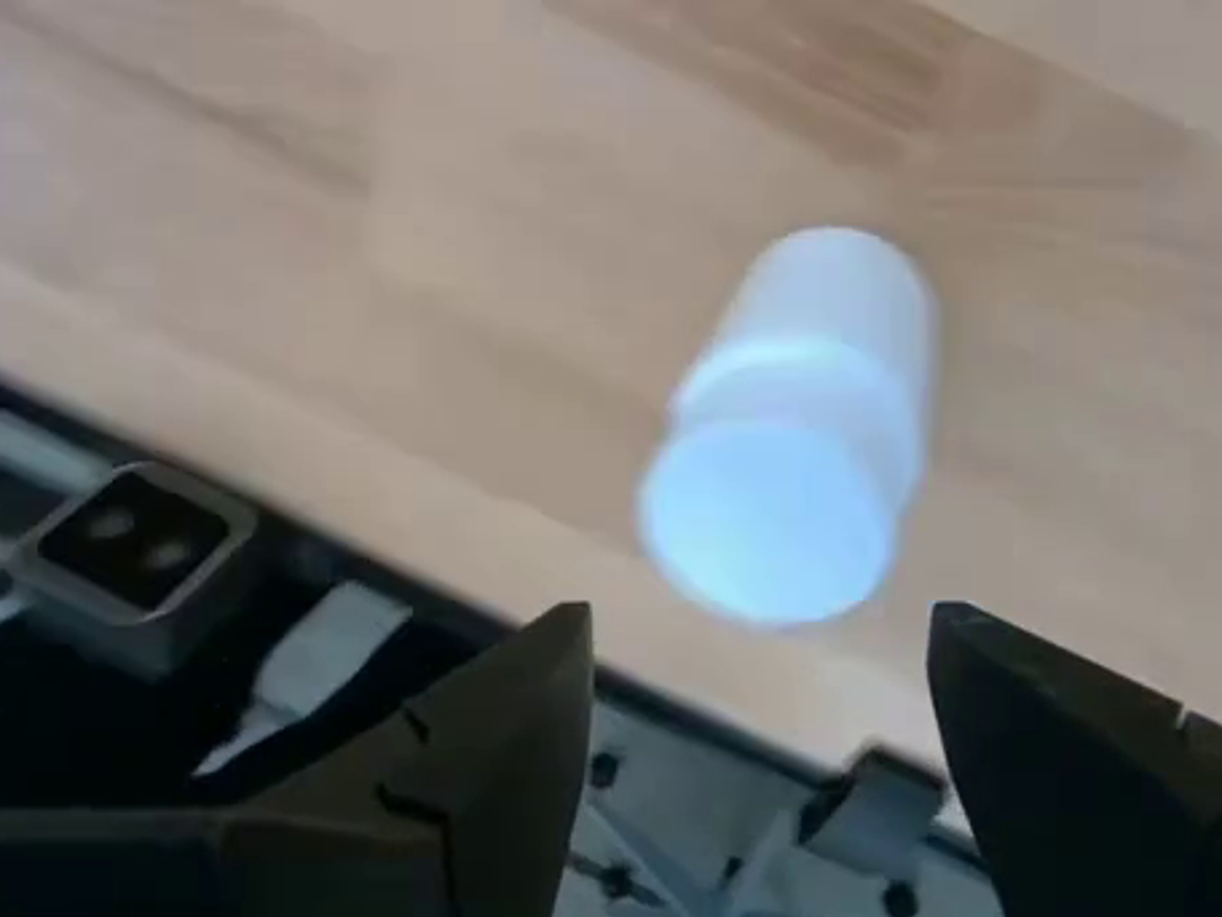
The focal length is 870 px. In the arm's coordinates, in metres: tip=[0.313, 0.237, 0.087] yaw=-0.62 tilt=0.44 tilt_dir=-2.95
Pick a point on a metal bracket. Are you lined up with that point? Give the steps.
Metal bracket: at (132, 548)
Spot straight below the gripper: (784, 548)
Gap right in the picture ≈ -0.178 m
Gap up in the picture ≈ -0.074 m
Picture right, in the arm's axes = (cos(yaw), sin(yaw)) = (cos(-0.62), sin(-0.62)) = (0.814, -0.581)
Picture up, in the arm's axes = (-sin(yaw), cos(yaw)) = (0.581, 0.814)
Move = gap right × picture right + gap up × picture up = -0.178 × (0.814, -0.581) + (-0.074) × (0.581, 0.814) = (-0.188, 0.043) m
New position = tip + move = (0.313, 0.237) + (-0.188, 0.043) = (0.125, 0.280) m
Length of the move = √((-0.188)² + 0.043²) = 0.193 m
Lined up (within 0.02 m)? 0.193 ≥ 0.02, so no
